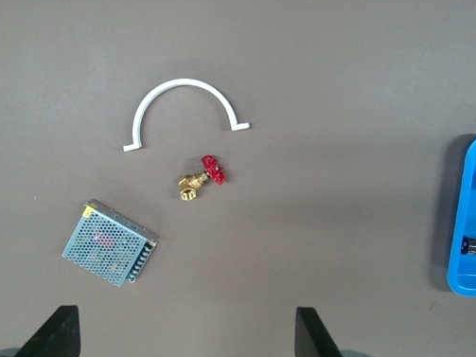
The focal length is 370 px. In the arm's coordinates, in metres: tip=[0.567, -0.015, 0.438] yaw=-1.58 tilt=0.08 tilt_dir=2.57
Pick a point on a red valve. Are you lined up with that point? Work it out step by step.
Red valve: pixel (214, 170)
Going straight down, the gripper lands at: (215, 184)
Gap right in the picture ≈ 0.000 m
Gap up in the picture ≈ 0.028 m
Picture right, in the arm's axes = (cos(yaw), sin(yaw)) = (cos(-1.58), sin(-1.58)) = (-0.009, -1.000)
Picture up, in the arm's axes = (-sin(yaw), cos(yaw)) = (1.000, -0.009)
Move = gap right * picture right + gap up * picture up = 0.000 * (-0.009, -1.000) + 0.028 * (1.000, -0.009) = (0.028, 0.000) m
New position = tip + move = (0.567, -0.015) + (0.028, 0.000) = (0.595, -0.015) m
Length of the move = sqrt(0.028^2 + 0.000^2) = 0.028 m
Lined up (within 0.02 m)? 0.028 >= 0.02, so no
